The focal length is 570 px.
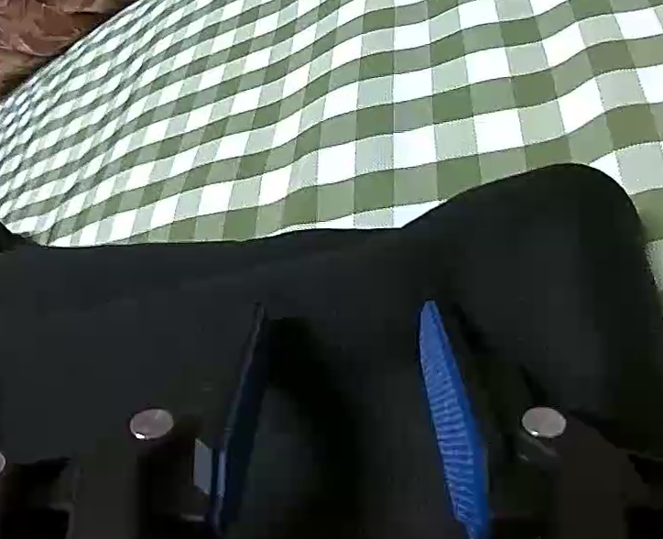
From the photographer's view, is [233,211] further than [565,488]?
Yes

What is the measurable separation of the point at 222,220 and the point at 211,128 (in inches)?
2.38

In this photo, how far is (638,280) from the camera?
123 millimetres

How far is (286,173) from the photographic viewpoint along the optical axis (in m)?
0.21

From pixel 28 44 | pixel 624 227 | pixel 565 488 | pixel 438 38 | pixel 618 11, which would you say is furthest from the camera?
pixel 28 44

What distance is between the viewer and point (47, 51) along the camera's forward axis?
504mm

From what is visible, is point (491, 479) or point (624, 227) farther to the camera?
point (624, 227)

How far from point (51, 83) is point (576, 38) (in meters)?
0.44

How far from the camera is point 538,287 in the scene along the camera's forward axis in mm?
133

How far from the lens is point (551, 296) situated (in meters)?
0.13

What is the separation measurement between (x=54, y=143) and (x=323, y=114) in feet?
0.82

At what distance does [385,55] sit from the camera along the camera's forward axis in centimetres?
20.9

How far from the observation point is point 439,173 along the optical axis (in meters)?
0.17

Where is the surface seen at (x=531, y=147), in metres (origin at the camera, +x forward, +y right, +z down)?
(0.156, 0.059, -0.035)

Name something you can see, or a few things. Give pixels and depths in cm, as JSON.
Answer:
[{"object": "green-checked bed", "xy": [617, 27], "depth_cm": 15.5}]

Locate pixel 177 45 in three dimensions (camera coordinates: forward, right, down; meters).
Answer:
(0.314, -0.095, -0.133)

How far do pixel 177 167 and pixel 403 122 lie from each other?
0.12m

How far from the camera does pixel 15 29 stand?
1.503 feet
